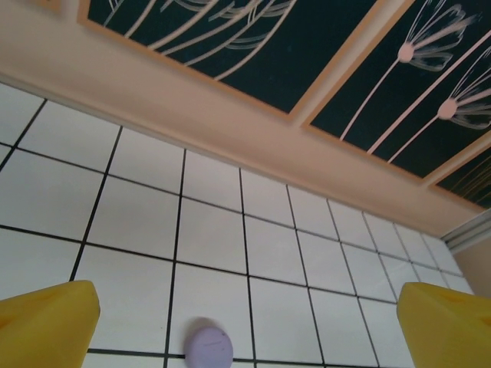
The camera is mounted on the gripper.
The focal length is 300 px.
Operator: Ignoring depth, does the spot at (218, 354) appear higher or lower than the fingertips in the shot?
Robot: lower
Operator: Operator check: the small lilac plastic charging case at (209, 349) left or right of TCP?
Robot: left
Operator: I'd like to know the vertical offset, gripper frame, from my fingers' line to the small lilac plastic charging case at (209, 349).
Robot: down by 0.200 metres
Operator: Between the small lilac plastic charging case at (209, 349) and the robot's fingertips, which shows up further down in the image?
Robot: the small lilac plastic charging case at (209, 349)
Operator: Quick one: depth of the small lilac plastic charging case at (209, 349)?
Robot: ~0.293 metres
